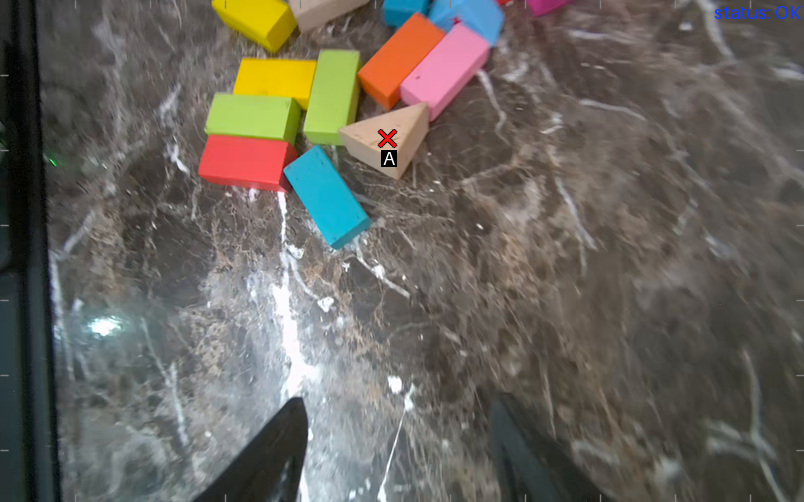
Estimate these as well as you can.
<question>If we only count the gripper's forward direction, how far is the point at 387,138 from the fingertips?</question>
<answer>11.4 centimeters.</answer>
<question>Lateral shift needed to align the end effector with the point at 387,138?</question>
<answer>Left by 1.0 centimeters.</answer>
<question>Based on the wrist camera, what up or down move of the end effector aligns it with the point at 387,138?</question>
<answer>Up by 6.8 centimeters.</answer>
